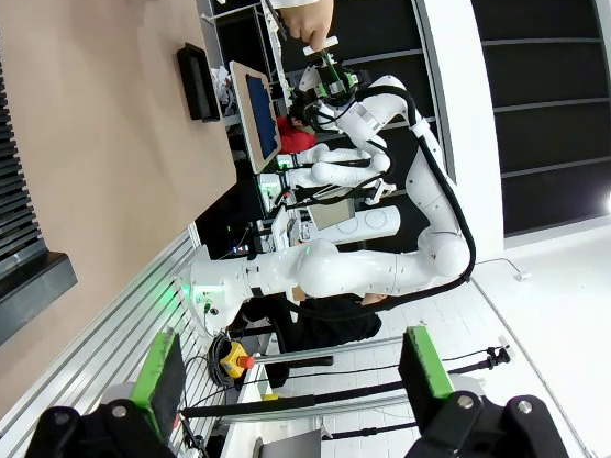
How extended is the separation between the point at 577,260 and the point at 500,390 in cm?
247.7

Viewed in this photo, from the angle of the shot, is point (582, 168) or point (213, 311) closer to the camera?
point (213, 311)

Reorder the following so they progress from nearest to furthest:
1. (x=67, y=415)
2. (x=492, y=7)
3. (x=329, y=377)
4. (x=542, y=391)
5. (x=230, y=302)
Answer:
1. (x=67, y=415)
2. (x=230, y=302)
3. (x=542, y=391)
4. (x=329, y=377)
5. (x=492, y=7)

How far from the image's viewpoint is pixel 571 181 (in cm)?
472.1

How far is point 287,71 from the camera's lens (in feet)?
15.305

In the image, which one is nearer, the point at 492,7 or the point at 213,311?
the point at 213,311

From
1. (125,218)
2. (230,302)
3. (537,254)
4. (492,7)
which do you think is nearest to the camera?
(125,218)

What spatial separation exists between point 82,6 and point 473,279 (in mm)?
4753

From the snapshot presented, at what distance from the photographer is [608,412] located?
7.039 ft

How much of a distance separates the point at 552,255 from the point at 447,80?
8.540 ft

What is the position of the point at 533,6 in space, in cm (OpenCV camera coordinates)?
(298.1, -287.8, 398.7)

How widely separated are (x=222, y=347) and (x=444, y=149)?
429.8 centimetres

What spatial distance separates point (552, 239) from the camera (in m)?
4.837

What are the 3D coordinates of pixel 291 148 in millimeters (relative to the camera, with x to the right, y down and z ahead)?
(-120, -710, 3474)

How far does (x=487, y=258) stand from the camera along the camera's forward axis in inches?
193.76

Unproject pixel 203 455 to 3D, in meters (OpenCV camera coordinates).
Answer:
(-0.225, 0.510, 0.775)

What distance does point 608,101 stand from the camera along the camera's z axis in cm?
431.0

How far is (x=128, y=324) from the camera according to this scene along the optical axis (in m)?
0.715

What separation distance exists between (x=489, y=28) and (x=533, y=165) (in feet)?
6.175

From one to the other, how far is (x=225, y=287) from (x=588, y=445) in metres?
2.739

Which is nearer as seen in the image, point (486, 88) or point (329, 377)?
point (329, 377)

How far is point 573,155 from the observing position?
4.598 metres

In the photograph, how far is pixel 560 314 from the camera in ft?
11.216
